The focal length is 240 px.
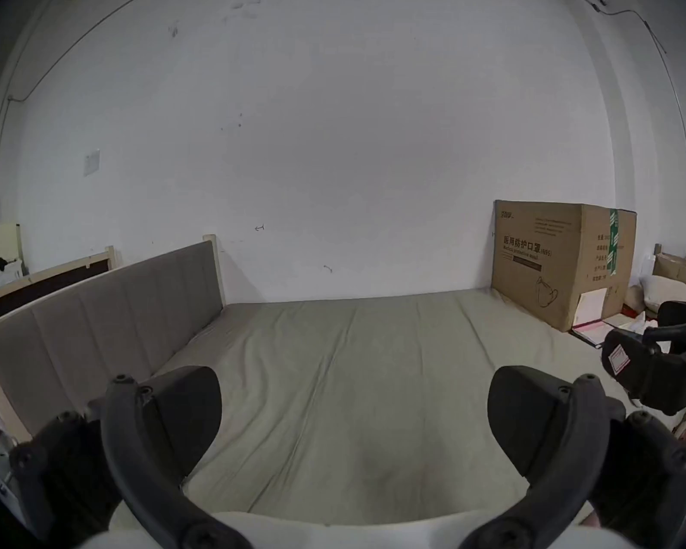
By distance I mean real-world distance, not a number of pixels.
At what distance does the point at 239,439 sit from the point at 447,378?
0.538 meters

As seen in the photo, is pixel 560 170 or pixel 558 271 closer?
pixel 558 271

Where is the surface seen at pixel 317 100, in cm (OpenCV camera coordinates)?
(-13.2, -83.8, 98.6)

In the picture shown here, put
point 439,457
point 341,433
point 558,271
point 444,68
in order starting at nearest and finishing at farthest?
1. point 439,457
2. point 341,433
3. point 558,271
4. point 444,68

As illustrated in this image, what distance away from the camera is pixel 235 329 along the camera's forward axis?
950 millimetres

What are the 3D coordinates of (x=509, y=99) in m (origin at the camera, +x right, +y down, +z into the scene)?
(0.943, -0.975, 0.925)

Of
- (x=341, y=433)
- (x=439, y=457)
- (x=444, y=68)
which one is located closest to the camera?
(x=439, y=457)

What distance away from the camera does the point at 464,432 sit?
41.4cm

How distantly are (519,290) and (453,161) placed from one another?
724mm

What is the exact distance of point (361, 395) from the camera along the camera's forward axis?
0.576 metres

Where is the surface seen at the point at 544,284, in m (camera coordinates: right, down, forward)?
(0.840, 0.060, 0.799)

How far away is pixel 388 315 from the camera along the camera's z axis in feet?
3.332

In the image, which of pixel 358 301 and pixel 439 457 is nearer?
pixel 439 457

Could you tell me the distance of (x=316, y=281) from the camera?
4.039 ft

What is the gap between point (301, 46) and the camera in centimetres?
88.8

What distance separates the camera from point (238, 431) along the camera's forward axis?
0.455 m

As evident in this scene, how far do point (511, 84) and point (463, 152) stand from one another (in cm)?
59.9

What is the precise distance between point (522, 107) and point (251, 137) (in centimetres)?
152.0

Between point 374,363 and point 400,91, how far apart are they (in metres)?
1.212

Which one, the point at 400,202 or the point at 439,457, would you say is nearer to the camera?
the point at 439,457

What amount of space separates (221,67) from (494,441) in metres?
1.850

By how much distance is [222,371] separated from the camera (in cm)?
67.0

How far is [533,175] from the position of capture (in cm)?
105.0
